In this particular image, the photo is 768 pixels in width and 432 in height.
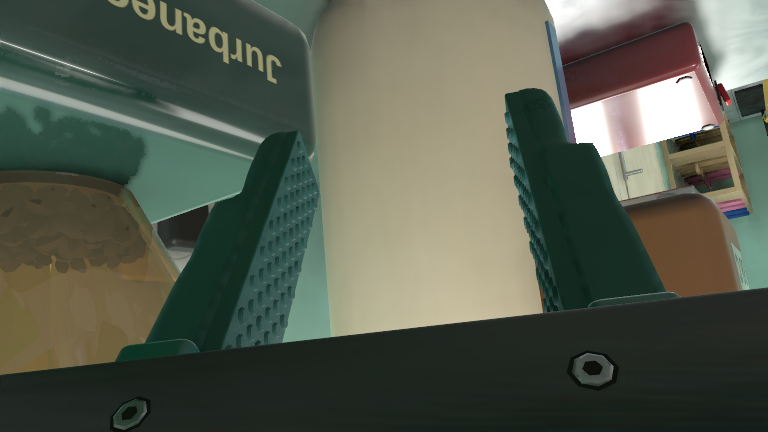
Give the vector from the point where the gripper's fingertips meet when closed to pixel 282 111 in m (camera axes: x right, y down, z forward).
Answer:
(-0.039, -0.016, 0.043)

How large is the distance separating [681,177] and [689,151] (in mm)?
441

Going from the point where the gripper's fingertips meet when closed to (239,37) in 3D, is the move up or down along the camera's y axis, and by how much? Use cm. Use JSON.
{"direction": "up", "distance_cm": 3.8}

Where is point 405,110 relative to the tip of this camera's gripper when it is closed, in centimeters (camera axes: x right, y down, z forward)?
(0.9, -5.3, 24.3)

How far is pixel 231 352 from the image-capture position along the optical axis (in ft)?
0.232

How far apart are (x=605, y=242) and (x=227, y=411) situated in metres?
0.060

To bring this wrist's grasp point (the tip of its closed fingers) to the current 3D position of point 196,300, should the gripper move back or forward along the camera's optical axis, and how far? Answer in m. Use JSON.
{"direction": "back", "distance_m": 0.051}

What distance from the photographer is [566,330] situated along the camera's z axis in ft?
0.205

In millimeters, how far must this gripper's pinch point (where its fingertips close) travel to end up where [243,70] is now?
65

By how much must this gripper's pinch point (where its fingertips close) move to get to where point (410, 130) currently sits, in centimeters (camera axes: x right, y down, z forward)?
(1.2, -3.9, 23.9)

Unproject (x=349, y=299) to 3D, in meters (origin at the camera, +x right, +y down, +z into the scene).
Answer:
(-0.024, 0.057, 0.403)

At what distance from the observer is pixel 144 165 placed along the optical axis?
18.6 centimetres

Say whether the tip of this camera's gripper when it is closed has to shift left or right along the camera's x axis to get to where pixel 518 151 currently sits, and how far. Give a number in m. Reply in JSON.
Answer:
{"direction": "right", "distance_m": 0.022}

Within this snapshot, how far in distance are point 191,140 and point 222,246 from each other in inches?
2.77

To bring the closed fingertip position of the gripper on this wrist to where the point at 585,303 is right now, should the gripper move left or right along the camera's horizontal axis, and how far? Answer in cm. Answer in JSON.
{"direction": "right", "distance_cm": 2.3}

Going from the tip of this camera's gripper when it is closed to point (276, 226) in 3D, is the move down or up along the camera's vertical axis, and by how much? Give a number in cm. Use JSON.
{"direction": "down", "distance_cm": 2.0}

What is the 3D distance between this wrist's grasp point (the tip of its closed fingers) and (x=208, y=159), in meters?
0.070

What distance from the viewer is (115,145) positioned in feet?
0.552

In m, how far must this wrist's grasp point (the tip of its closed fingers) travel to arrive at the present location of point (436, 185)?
0.228

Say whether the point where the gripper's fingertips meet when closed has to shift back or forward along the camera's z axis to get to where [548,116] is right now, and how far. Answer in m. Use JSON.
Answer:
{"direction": "back", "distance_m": 0.025}
